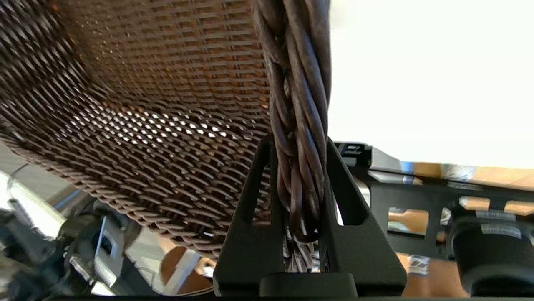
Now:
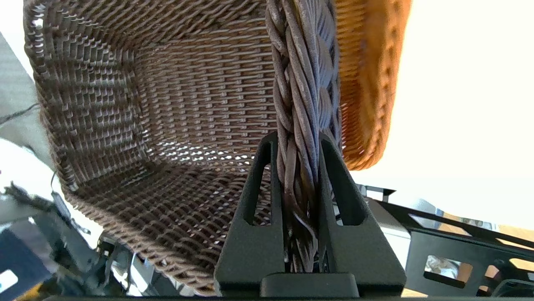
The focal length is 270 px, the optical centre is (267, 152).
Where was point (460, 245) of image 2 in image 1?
[415, 194]
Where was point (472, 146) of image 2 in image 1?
[415, 94]
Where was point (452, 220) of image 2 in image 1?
[408, 172]
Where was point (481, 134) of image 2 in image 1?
[420, 82]
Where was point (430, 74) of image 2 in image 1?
[368, 26]
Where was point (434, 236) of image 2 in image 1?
[392, 189]
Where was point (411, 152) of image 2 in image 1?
[362, 108]
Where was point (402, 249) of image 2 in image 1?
hidden
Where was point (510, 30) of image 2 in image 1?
out of view
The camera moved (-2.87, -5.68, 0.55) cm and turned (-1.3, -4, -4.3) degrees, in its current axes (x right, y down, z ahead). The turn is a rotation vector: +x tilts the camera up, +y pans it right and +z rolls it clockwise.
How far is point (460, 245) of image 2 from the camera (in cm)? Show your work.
Same point in image 1: (415, 194)
Lens distortion: small
Without the rotation = (415, 194) rotated by (1.3, 4, 4.3) degrees = (436, 201)
Disparity in y = 201 - 245 = -44 px
Pixels from centre = 201 - 152 = 49 px
Depth = (focal length * move down - pixels from centre * move ahead) / disparity = (270 * (-5.68) - 49 * 0.55) / (-44) = (-1533.6 - 26.95) / (-44) = -1560.55 / (-44) = 35.5 cm
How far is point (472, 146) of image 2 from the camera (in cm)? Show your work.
Same point in image 1: (415, 94)
Lens distortion: small
Without the rotation = (415, 94) rotated by (1.3, 4, 4.3) degrees = (446, 97)
Disparity in y = 97 - 146 = -49 px
Pixels from centre = 97 - 152 = -55 px
Depth = (focal length * move down - pixels from centre * move ahead) / disparity = (270 * (-5.68) - (-55) * 0.55) / (-49) = (-1533.6 - (-30.25)) / (-49) = -1503.35 / (-49) = 30.7 cm
